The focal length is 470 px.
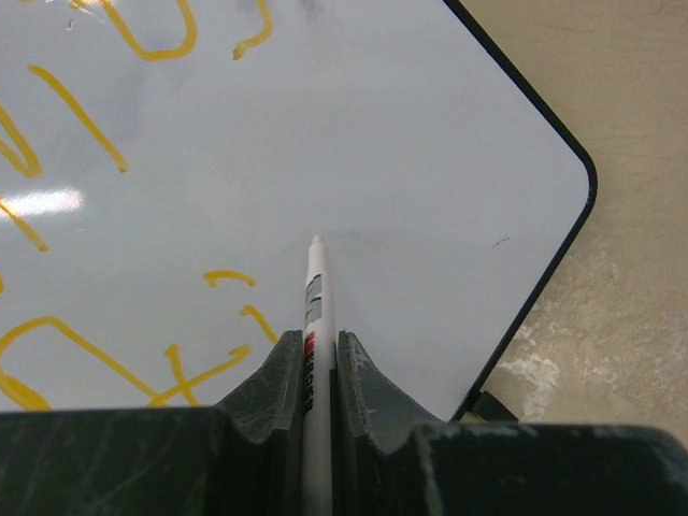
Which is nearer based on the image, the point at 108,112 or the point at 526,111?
the point at 108,112

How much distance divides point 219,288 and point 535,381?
0.635 feet

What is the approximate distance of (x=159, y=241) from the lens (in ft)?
0.601

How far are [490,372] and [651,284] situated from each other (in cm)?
11.3

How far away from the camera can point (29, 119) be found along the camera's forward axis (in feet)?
0.527

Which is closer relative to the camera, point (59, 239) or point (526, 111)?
point (59, 239)

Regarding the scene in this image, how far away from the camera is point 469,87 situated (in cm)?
22.2

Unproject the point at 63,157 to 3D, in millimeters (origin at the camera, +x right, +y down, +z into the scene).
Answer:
(-102, -37, 166)

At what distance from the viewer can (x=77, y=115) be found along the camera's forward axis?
166mm

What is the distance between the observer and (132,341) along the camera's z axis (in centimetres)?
18.5

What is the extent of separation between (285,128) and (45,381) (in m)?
0.138

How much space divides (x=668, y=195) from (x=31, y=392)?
1.146 feet

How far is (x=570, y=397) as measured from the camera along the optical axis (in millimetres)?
271

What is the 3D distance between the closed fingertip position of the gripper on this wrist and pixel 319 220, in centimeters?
7.3

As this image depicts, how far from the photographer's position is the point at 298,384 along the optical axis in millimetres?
96

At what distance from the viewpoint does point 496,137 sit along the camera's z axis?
23.3 cm

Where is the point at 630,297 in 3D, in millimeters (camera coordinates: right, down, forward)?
(169, 23, 278)

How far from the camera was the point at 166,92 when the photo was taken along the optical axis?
0.576ft

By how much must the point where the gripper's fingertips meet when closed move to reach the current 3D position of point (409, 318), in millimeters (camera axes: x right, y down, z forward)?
(38, 2, 83)

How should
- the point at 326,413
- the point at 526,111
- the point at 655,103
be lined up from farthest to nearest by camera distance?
the point at 655,103
the point at 526,111
the point at 326,413

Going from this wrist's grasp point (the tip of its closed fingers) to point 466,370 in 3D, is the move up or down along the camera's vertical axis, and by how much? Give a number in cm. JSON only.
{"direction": "down", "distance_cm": 3.2}

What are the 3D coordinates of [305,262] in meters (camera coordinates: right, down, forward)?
(-0.017, 0.002, 0.206)

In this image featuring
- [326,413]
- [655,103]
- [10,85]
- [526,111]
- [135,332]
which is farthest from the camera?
[655,103]

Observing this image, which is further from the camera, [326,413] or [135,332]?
[135,332]

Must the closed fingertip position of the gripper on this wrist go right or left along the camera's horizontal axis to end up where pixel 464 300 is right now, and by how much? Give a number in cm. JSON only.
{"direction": "right", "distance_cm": 6.8}

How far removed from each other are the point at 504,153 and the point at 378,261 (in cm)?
8.6
